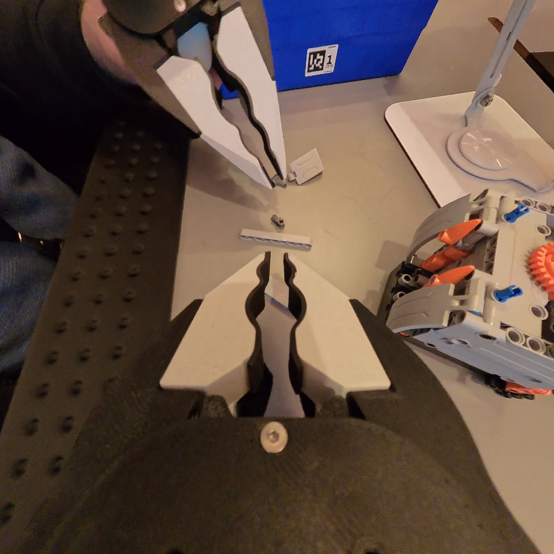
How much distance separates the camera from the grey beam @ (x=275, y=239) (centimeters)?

Somewhere near 22.4 centimeters.

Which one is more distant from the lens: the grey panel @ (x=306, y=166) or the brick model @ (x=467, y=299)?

That would be the grey panel.

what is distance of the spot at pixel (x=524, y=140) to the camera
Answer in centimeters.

Looks like 28.0 centimeters.

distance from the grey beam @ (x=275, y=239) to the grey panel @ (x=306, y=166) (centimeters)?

9.4 centimeters

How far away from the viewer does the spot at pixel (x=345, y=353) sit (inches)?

The camera is 2.8 inches from the spot at pixel (x=345, y=353).

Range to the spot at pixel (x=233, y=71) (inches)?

It's about 6.1 inches away.

